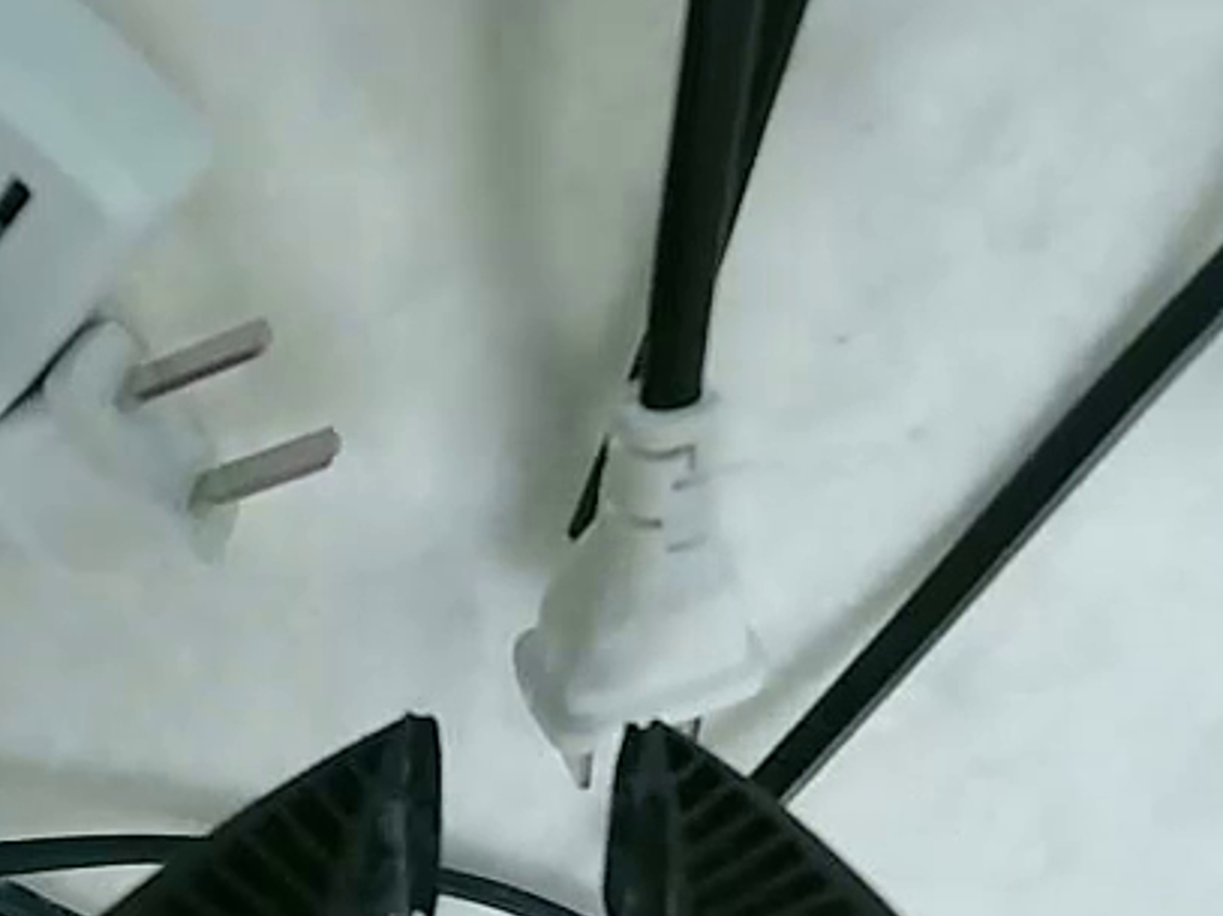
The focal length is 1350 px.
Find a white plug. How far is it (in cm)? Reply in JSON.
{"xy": [635, 617], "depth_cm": 12.9}
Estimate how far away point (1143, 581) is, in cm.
14.0
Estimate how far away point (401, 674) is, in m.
0.15
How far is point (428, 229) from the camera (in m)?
0.12
